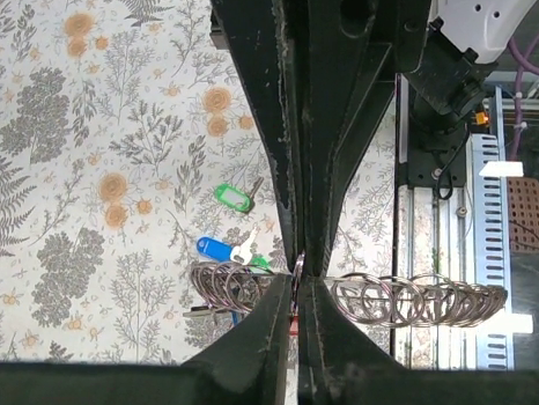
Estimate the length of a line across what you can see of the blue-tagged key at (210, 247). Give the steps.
Physical size ≈ 4.3 cm
Edges: (197, 242), (229, 255)
Size in pixels = sqrt((229 - 197)^2 + (255 - 242)^2) = 35 px
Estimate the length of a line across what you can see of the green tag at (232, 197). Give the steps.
Physical size ≈ 5.1 cm
Edges: (217, 189), (250, 208)
Size in pixels = sqrt((250 - 217)^2 + (208 - 189)^2) = 38 px
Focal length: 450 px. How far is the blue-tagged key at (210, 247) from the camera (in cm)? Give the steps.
Distance = focal length * physical size / size in pixels = 450 * 4.3 / 35 = 55.3 cm
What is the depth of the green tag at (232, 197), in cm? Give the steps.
Distance = focal length * physical size / size in pixels = 450 * 5.1 / 38 = 60.4 cm
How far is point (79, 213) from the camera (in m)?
0.587
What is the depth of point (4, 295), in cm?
56.4
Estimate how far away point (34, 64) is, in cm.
66.2
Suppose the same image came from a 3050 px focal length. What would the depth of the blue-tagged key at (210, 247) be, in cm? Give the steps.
Distance = focal length * physical size / size in pixels = 3050 * 4.3 / 35 = 374.7 cm
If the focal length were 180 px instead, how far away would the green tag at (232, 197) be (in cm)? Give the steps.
Distance = focal length * physical size / size in pixels = 180 * 5.1 / 38 = 24.2 cm
